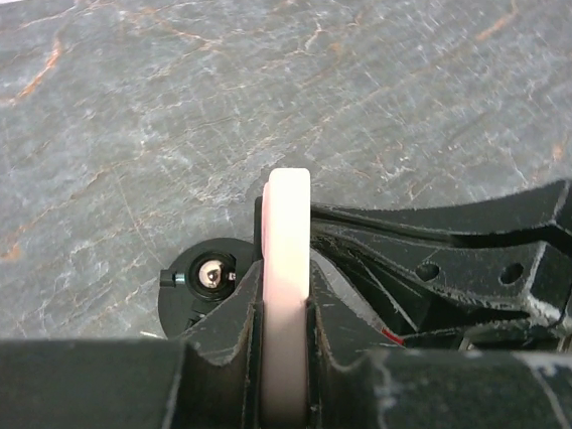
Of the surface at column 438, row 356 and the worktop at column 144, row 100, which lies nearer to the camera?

the surface at column 438, row 356

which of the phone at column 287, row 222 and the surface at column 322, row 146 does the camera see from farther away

the surface at column 322, row 146

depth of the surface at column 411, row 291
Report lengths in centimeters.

around 16.6 centimeters

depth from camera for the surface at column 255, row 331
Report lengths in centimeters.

around 9.2 centimeters

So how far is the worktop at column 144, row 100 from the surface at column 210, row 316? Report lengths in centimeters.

around 36.1 centimeters

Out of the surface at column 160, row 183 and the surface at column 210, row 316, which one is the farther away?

the surface at column 160, row 183

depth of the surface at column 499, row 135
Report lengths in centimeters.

around 44.7 centimeters

